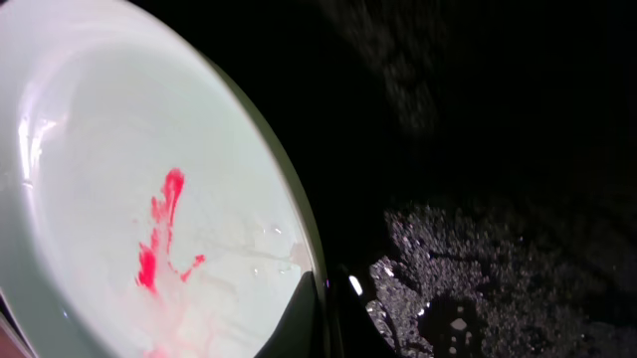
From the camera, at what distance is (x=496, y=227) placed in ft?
0.344

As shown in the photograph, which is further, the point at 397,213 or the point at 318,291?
the point at 397,213

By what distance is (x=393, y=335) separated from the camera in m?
0.132

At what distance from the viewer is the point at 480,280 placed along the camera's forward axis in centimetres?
11.2

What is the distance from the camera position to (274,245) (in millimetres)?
102

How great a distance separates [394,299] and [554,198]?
6.6 centimetres

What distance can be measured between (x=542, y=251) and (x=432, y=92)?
0.204 feet

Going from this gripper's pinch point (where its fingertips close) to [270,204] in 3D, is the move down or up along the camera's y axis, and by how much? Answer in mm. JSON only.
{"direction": "up", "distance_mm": 27}

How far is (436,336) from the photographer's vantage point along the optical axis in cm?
12.5

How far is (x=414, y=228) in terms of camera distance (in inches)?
4.49

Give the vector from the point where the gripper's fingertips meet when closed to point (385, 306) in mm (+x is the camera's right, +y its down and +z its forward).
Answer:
(28, 17, 34)

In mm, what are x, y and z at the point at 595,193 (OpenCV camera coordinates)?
(81, 5, 93)

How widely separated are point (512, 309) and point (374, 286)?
4.8cm

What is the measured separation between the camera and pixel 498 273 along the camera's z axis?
110 mm

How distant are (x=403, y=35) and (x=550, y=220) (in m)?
0.073

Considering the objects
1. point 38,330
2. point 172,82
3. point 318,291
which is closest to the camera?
point 318,291

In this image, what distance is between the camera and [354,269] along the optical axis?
0.416 ft

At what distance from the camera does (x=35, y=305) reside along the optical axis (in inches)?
5.99

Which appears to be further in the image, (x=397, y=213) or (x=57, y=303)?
(x=57, y=303)

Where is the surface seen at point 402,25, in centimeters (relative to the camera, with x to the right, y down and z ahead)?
(2.6, -4.5, 9.4)

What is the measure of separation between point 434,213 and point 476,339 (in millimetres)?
54

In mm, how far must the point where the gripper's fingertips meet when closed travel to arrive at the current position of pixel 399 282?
43

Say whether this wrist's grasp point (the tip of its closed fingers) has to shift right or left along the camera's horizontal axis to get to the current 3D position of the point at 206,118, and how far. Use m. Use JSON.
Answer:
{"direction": "left", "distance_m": 0.034}

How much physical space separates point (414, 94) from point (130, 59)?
0.093 metres

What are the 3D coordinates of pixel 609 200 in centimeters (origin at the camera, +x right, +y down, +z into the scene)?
(8.5, 0.7, 9.2)

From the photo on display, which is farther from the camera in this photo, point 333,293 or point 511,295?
point 511,295

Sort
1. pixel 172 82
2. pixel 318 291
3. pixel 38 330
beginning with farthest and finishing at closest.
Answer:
pixel 38 330
pixel 172 82
pixel 318 291
